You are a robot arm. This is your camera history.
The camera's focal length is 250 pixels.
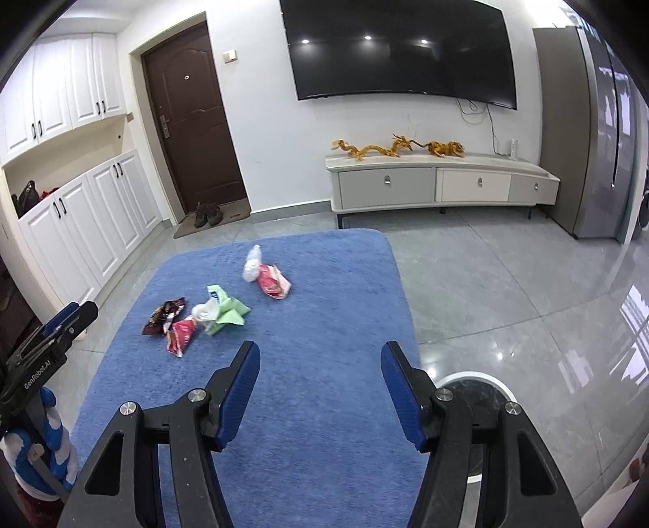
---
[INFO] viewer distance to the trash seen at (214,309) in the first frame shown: 36 cm
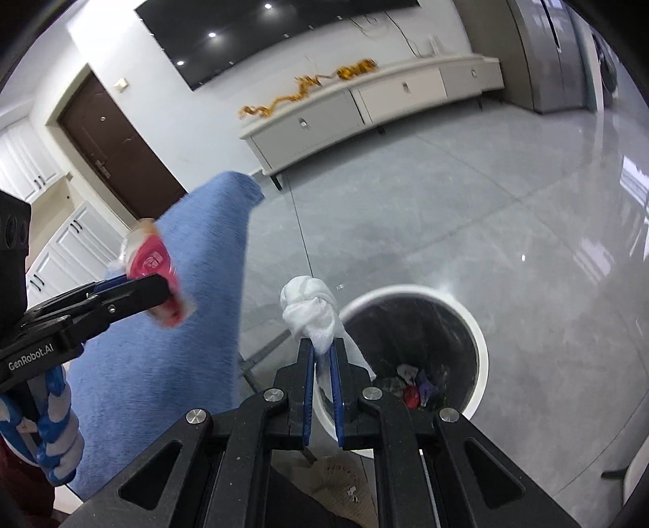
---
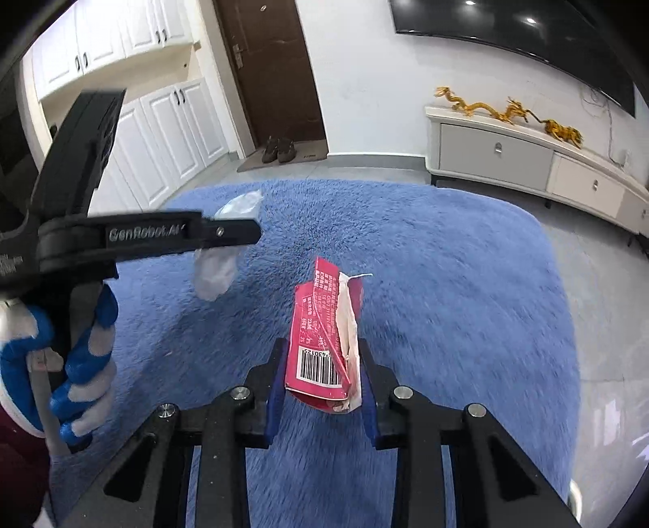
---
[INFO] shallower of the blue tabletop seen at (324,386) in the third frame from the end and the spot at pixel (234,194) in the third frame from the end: the blue tabletop seen at (324,386) in the third frame from the end
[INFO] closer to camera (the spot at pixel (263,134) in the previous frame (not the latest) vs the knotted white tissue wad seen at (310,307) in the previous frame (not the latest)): the knotted white tissue wad seen at (310,307) in the previous frame (not the latest)
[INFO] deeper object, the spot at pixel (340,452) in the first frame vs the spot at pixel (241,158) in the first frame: the spot at pixel (241,158) in the first frame
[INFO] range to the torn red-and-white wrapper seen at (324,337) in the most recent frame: 11 cm
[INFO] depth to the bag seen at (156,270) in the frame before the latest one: 13 cm
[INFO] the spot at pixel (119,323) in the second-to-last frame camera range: 29 cm
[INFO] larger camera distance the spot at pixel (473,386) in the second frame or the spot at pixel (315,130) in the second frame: the spot at pixel (315,130) in the second frame
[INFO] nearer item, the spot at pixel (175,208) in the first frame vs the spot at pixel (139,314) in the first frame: the spot at pixel (139,314) in the first frame
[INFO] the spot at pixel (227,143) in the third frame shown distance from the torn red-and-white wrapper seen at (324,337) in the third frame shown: 244 cm
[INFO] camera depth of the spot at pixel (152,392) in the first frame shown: 30 cm
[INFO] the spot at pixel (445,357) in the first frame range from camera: 77 cm
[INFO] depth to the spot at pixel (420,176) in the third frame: 123 cm
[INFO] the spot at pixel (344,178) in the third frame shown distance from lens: 135 cm
